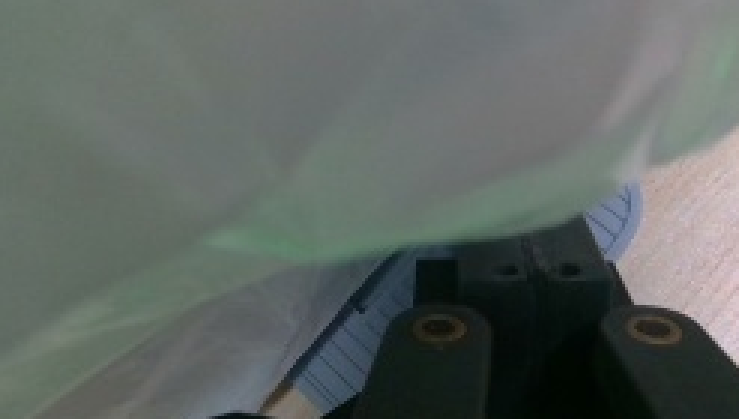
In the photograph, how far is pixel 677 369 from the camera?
6.1 centimetres

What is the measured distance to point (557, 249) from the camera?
0.270 feet

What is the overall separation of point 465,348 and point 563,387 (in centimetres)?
1.8

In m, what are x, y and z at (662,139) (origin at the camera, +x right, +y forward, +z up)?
(0.053, 0.112, 0.013)

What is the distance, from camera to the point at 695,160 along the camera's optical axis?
0.383 ft

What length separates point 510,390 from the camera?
0.253 feet

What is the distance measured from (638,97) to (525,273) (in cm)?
5.6

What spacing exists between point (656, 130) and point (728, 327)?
3.7 centimetres

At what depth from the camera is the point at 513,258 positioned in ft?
0.264

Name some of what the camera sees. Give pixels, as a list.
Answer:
- liner [270, 31]

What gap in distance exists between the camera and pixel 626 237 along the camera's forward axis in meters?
0.114

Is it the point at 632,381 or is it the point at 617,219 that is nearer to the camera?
the point at 632,381

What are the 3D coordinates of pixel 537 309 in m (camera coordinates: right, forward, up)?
(0.020, 0.075, -0.012)

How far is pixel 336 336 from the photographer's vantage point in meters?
0.100

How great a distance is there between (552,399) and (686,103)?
71mm

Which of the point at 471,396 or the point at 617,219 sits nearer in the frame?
the point at 471,396

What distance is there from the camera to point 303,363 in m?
0.101
